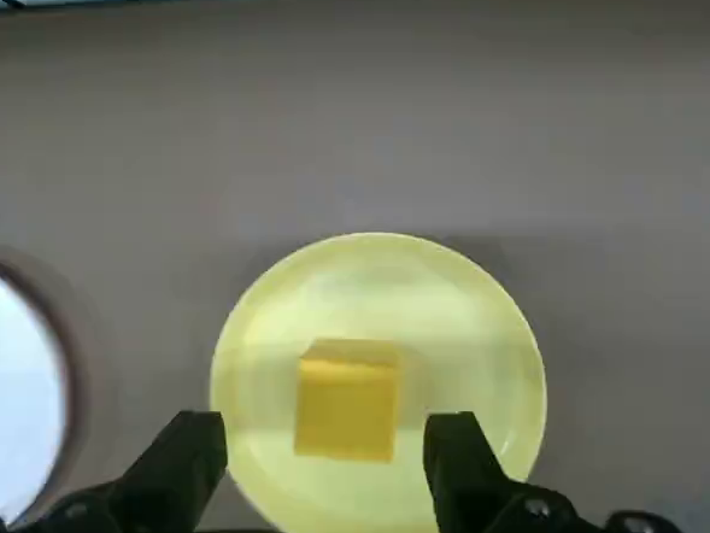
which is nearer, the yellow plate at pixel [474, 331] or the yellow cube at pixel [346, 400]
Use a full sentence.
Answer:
The nearer to the camera, of the yellow plate at pixel [474, 331] and the yellow cube at pixel [346, 400], is the yellow cube.
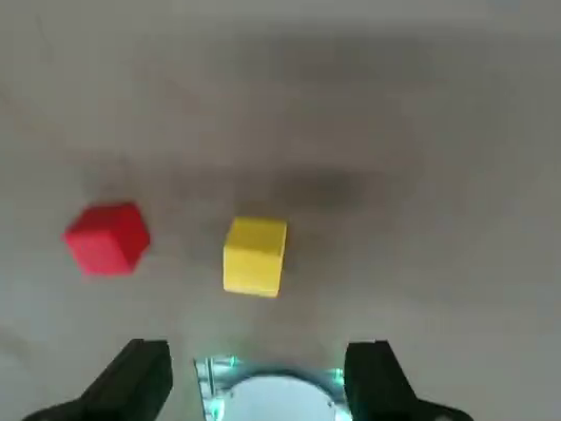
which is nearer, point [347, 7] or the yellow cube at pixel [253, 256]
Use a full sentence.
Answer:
The nearer to the camera, of point [347, 7] and the yellow cube at pixel [253, 256], is point [347, 7].
